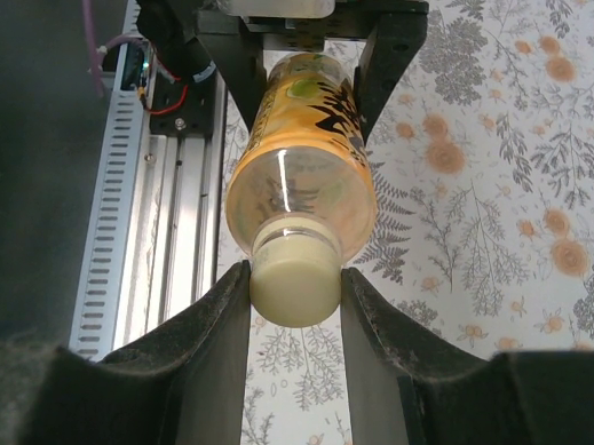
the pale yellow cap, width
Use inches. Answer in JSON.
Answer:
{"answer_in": 1.1}
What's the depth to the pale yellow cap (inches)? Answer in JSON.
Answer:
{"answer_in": 5.3}
